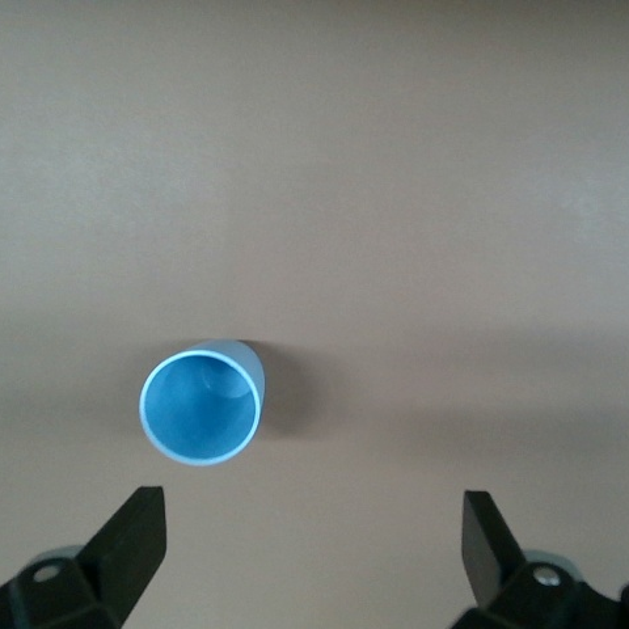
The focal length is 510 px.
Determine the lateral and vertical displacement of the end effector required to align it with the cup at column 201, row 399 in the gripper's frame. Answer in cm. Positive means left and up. (11.2, -3.8)
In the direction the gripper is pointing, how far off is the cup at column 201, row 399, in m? 0.254
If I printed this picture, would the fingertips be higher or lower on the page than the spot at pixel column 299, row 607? higher
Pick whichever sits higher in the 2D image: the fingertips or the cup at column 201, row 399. the cup at column 201, row 399
